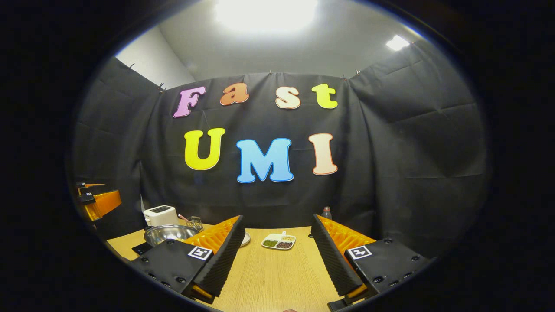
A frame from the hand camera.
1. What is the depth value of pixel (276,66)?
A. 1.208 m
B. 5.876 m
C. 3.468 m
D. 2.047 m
D.
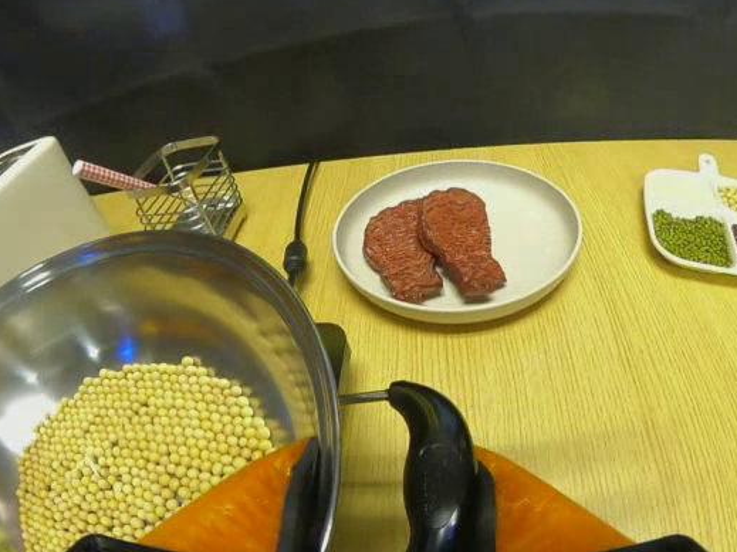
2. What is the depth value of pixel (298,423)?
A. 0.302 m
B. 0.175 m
B.
